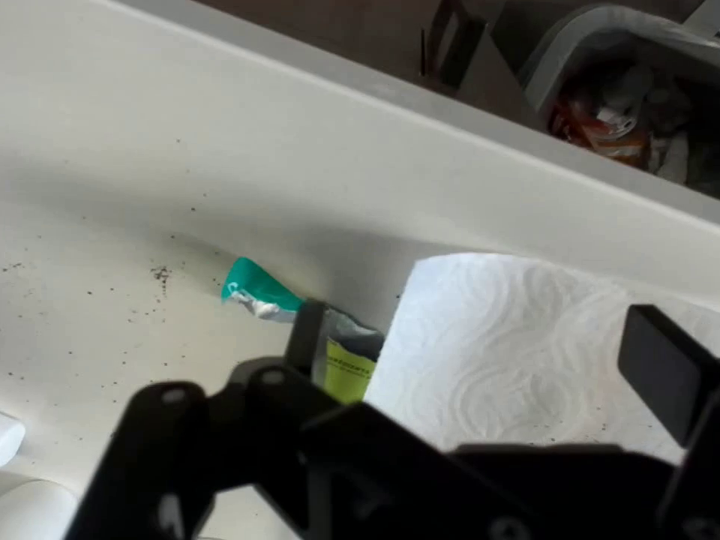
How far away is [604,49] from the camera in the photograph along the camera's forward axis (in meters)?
0.49

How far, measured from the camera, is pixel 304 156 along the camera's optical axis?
0.21 meters

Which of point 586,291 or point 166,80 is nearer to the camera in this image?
point 166,80

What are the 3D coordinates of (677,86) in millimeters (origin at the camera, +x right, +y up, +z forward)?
(396, 229, 681)

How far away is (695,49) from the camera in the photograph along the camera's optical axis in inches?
17.76

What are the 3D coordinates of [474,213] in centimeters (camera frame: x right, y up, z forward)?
(4.4, 2.2, 21.3)

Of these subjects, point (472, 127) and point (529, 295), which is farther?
point (529, 295)

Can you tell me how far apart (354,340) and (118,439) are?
15.3 cm

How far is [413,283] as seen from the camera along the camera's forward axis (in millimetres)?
209

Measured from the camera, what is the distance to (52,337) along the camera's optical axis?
0.27 m

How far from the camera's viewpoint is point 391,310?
0.795 ft

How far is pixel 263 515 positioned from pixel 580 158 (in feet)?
0.88

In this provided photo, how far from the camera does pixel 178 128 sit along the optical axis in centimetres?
20.7

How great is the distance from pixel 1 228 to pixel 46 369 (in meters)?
0.08

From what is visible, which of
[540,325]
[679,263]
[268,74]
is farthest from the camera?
[540,325]

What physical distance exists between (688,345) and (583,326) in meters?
0.11

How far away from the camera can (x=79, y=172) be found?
0.727 ft

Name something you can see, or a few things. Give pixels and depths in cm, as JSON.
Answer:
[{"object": "paper towel", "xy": [485, 329], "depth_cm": 24.4}]
